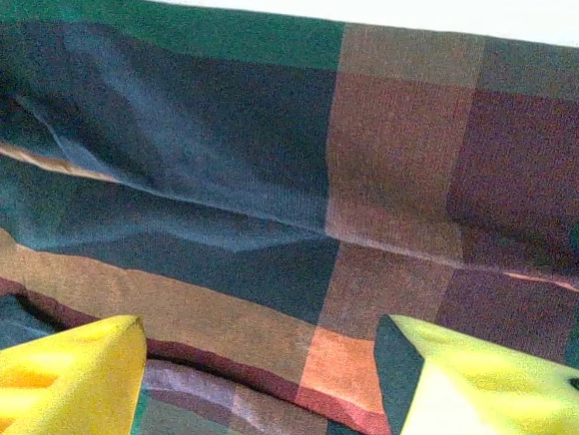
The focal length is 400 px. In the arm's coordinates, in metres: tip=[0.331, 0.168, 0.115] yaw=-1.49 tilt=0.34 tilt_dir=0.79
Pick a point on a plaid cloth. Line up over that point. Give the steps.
Plaid cloth: pixel (237, 185)
Where the gripper would land: (305, 227)
Gap right in the image ≈ -0.032 m
Gap up in the image ≈ 0.019 m
Image right, in the arm's axes = (cos(yaw), sin(yaw)) = (cos(-1.49), sin(-1.49)) = (0.081, -0.997)
Image up, in the arm's axes = (-sin(yaw), cos(yaw)) = (0.997, 0.081)
Move = gap right * image right + gap up * image up = -0.032 * (0.081, -0.997) + 0.019 * (0.997, 0.081) = (0.016, 0.033) m
New position = tip + move = (0.331, 0.168) + (0.016, 0.033) = (0.347, 0.201) m
Length of the move = sqrt(0.016^2 + 0.033^2) = 0.037 m
Lined up already (within 0.02 m)? 0.037 >= 0.02, so no
